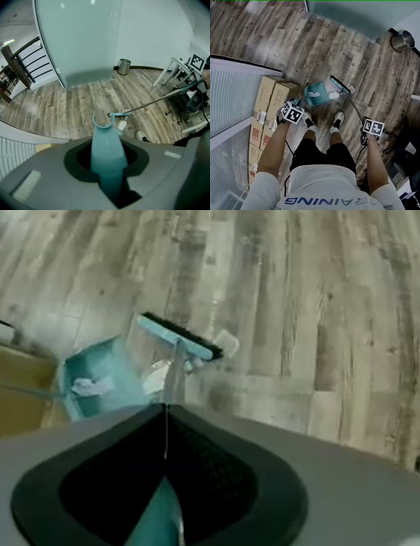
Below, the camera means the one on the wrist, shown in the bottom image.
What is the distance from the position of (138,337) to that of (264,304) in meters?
0.420

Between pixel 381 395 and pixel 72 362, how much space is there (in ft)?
3.157

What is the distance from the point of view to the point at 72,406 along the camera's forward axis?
66.4 cm

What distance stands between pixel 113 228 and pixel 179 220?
10.90 inches

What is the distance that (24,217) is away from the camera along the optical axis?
0.794 m

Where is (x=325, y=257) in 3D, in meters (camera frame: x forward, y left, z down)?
(0.741, -0.418, -0.388)

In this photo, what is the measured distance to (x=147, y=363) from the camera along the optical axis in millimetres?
746

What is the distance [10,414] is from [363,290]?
117.5 cm

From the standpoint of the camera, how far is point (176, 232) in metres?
0.761

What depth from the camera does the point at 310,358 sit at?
2.402 ft

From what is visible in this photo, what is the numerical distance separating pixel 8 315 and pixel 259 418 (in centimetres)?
102.0

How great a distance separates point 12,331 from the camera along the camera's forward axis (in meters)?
0.754

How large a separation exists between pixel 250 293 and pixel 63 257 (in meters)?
0.763

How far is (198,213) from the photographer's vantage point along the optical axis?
0.762m

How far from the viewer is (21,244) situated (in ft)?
2.580

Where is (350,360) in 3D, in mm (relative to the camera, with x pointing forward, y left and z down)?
(728, -433, -31)

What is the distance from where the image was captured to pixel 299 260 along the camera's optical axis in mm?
744

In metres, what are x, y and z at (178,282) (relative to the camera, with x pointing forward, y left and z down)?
(0.754, 0.102, -0.315)
